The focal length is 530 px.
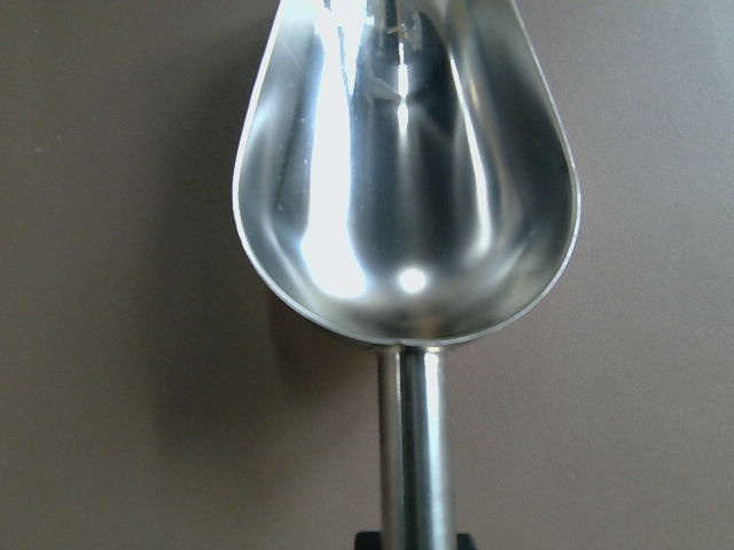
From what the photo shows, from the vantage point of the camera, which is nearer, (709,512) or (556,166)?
(556,166)

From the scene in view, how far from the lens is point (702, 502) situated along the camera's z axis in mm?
180

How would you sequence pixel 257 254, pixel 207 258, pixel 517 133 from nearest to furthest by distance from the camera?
pixel 257 254, pixel 517 133, pixel 207 258

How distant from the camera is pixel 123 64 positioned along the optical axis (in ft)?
0.65

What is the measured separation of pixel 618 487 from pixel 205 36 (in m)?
0.22

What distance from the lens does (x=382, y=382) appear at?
4.88 inches

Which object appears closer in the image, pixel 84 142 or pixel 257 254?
pixel 257 254

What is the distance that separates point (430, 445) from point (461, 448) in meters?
0.07

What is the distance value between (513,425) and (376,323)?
7.0 cm

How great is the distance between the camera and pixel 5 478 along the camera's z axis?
17.3 centimetres

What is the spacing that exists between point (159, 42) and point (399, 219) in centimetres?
11.8

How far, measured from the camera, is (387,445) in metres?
0.12

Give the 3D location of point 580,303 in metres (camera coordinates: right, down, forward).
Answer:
(0.076, 0.011, 0.189)

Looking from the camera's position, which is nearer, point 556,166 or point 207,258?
point 556,166

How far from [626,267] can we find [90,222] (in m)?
0.19

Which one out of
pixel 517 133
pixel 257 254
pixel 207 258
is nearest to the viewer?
pixel 257 254

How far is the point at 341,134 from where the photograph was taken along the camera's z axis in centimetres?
17.3

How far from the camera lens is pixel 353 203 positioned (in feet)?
0.55

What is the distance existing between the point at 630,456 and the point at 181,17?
22.8cm

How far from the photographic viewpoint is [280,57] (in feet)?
0.55

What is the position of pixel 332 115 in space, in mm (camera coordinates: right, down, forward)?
(-12, -52, 174)

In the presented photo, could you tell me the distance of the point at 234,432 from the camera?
0.18 metres

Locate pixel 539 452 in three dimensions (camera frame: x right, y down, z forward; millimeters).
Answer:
(58, 61, 181)
